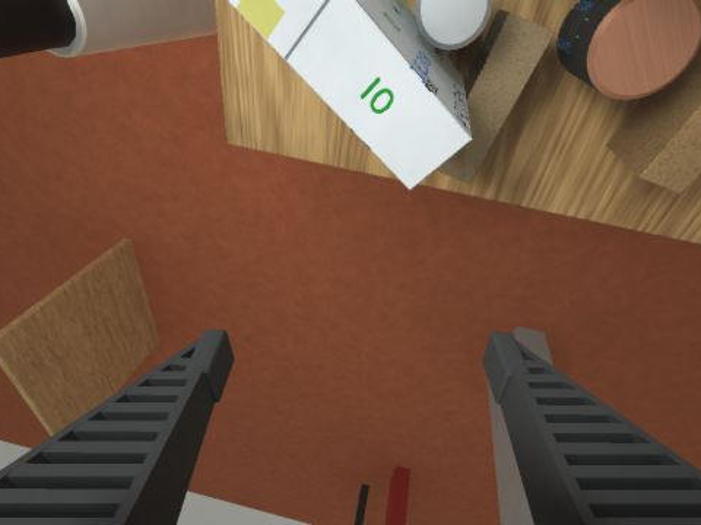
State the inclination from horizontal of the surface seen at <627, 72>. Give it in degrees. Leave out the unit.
0
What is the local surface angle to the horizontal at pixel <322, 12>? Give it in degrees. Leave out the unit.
0
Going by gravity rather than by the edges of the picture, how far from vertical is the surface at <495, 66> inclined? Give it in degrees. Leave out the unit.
90
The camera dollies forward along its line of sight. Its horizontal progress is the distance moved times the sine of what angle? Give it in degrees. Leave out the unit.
38
